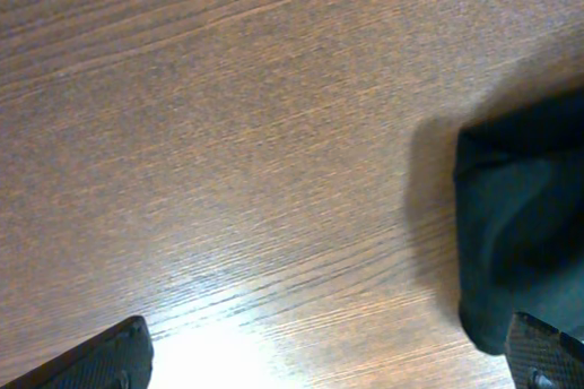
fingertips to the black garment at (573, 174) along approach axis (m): 0.11
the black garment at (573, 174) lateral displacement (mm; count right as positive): 130
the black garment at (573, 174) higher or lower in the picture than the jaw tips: higher
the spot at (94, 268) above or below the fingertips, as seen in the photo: above
